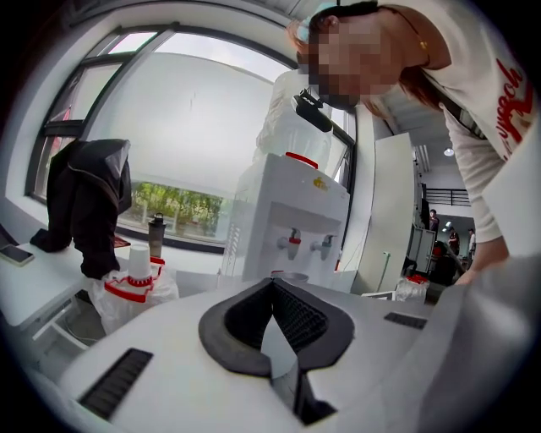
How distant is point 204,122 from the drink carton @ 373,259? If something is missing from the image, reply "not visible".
not visible
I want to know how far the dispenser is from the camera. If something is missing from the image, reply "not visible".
28.0cm
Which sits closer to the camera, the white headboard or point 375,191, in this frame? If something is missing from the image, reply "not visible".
not visible
